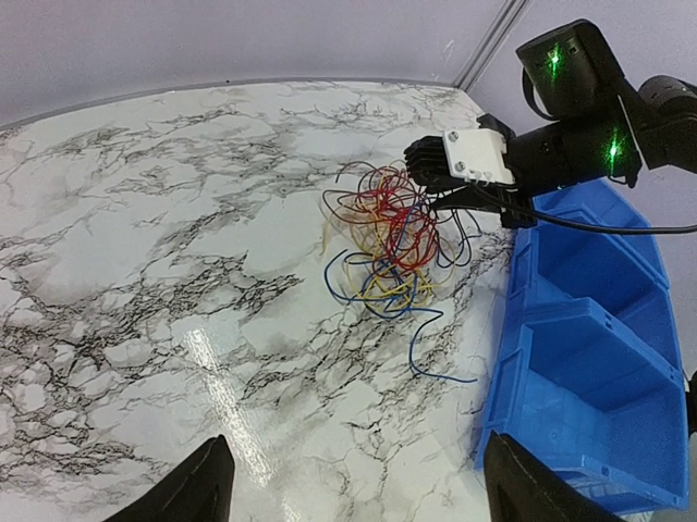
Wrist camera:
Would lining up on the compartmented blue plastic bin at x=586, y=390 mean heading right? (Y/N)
Y
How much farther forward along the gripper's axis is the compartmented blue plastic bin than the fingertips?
about 8.0 inches
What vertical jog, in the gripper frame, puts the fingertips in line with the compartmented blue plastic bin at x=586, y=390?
down 7.5 inches
